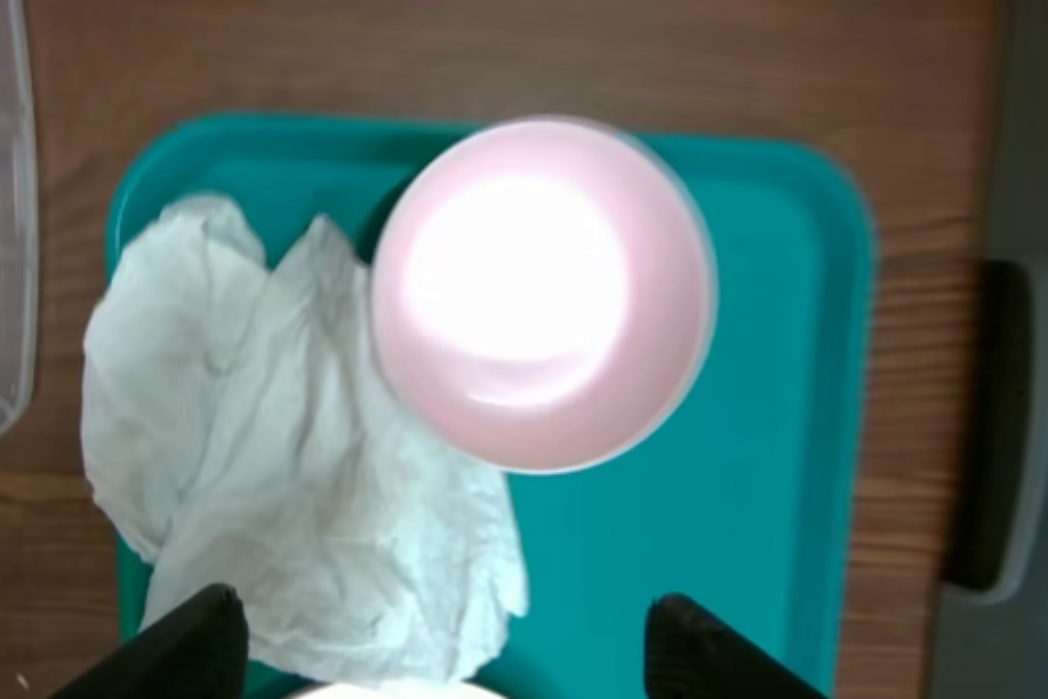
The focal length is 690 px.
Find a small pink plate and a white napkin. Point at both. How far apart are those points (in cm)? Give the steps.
Small pink plate: at (547, 280), depth ~ 27.2 cm
White napkin: at (282, 490), depth ~ 25.8 cm
Gap across the image ~ 13.0 cm
Depth gap = 27.2 - 25.8 = 1.4 cm
Total distance = sqrt(gap across the image**2 + depth gap**2) = sqrt(13.0**2 + 1.4**2) = 13.1 cm
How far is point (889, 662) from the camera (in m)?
0.332
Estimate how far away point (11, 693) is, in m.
0.272
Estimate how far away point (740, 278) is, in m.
0.292
